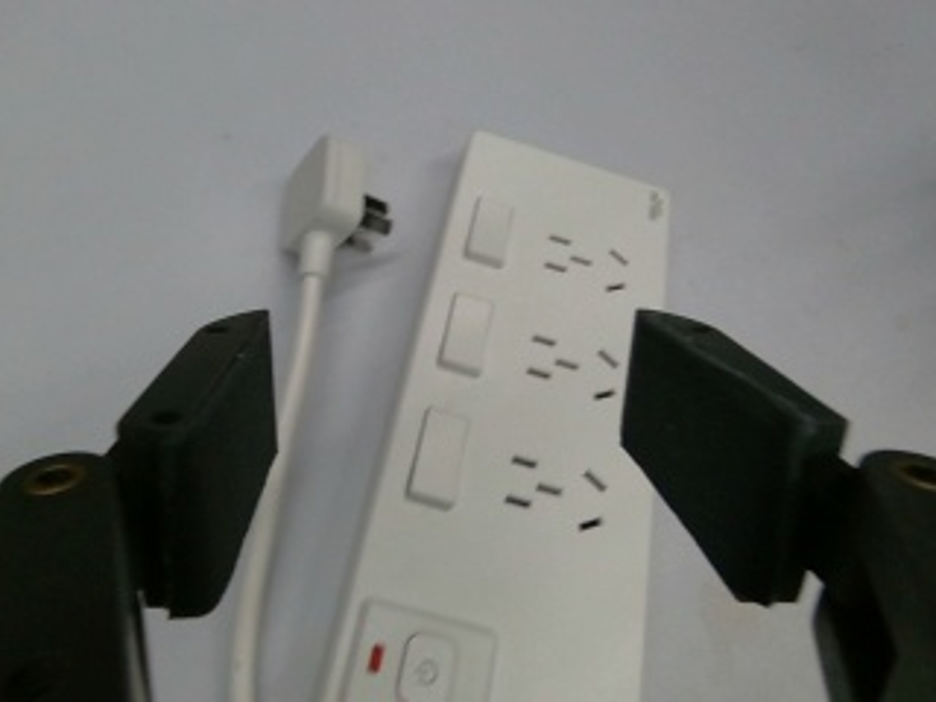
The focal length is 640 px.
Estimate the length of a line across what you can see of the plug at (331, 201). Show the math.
Actual span ~ 3.3 cm
Endpoints: (286, 226), (363, 185)
Apparent span = sqrt((363 - 286)**2 + (226 - 185)**2) = 87 px
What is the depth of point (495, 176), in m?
0.25
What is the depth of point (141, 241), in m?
0.24
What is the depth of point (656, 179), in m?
0.29
